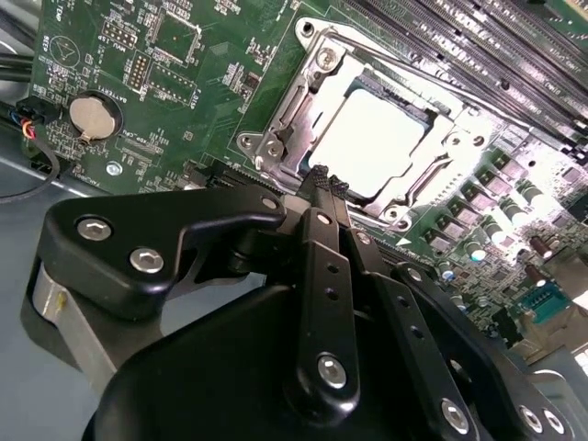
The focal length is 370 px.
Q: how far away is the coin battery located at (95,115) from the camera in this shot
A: Maybe 16 cm.
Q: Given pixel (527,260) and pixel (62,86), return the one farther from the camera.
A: pixel (527,260)
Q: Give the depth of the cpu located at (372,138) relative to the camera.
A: 16 cm from the camera.
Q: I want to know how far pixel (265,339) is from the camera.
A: Its depth is about 7 cm.
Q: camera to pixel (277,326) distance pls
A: It's roughly 8 cm from the lens.
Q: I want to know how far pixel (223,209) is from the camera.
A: I'd say 10 cm.
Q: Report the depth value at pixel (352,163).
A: 17 cm.
